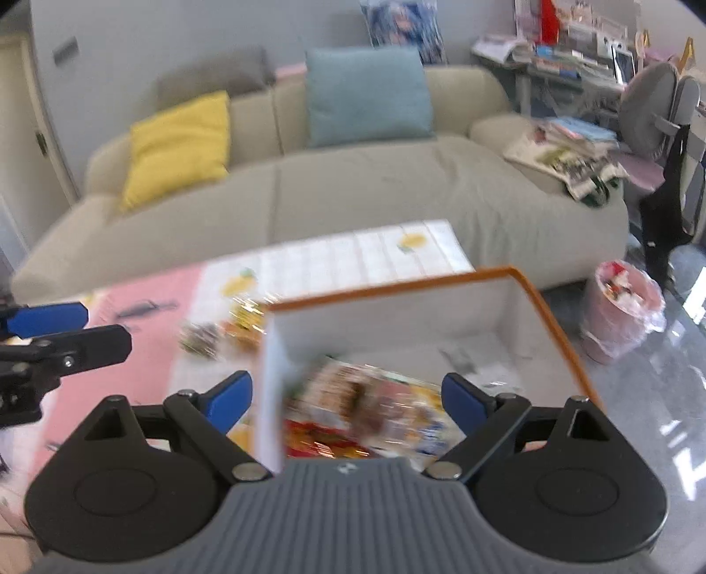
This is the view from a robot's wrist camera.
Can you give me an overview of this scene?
This is a living room with a long pale sofa against the wall and a table covered with a patterned cloth in front of it. A white box with an orange-brown rim sits on the table with some packaged items inside, and black gripper fingers with blue pads reach in from the bottom and left. A cluttered desk and a chair are at the upper right, with a small bin on the shiny floor below.
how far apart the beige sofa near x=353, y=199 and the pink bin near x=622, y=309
The beige sofa near x=353, y=199 and the pink bin near x=622, y=309 are 73.3 centimeters apart.
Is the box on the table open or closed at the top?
It is open at the top, so the packets inside can be seen.
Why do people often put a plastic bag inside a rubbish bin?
It keeps the bin clean and makes the rubbish easy to lift out.
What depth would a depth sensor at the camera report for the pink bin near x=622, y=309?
Relative to the camera, the pink bin near x=622, y=309 sits at a depth of 61.2 centimeters.
